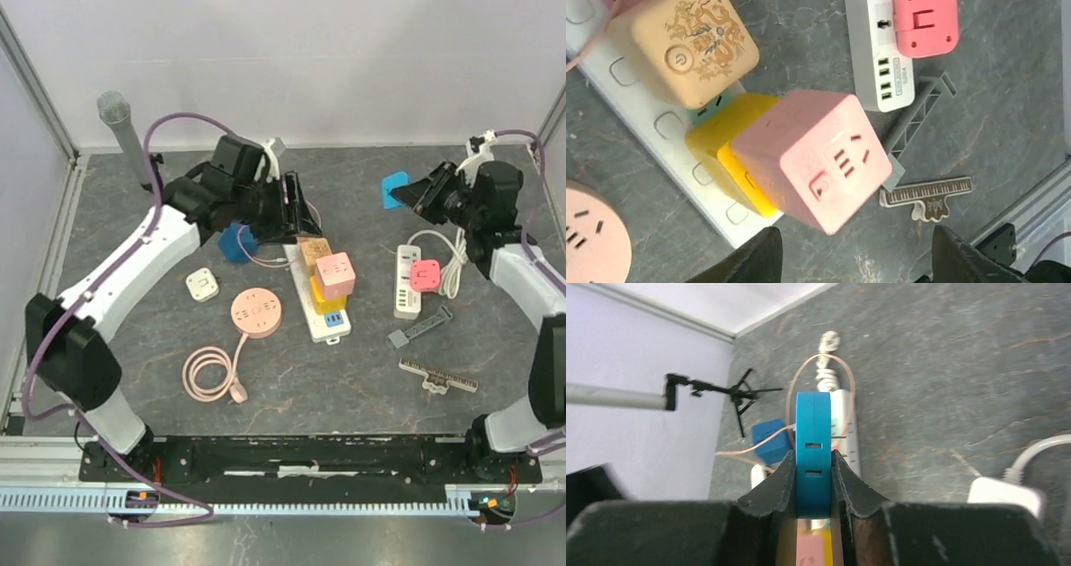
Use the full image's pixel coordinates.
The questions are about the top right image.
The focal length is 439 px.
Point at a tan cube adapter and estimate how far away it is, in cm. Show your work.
Location: (693, 51)
Edges: (648, 68), (738, 14)
Span in the image = √((738 − 648)² + (68 − 14)²) = 105 px
Physical span ≈ 5.8 cm
Depth = focal length × physical span ÷ span in the image = 439 × 5.8 ÷ 105 = 24.2 cm
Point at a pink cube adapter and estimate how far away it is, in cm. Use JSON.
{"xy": [814, 153], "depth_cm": 22.7}
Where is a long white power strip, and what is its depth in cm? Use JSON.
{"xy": [663, 123], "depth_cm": 28.7}
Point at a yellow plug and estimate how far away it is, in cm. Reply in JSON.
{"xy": [727, 132], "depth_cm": 26.9}
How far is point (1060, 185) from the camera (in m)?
0.72
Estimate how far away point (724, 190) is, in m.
0.31
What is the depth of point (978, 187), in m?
0.58
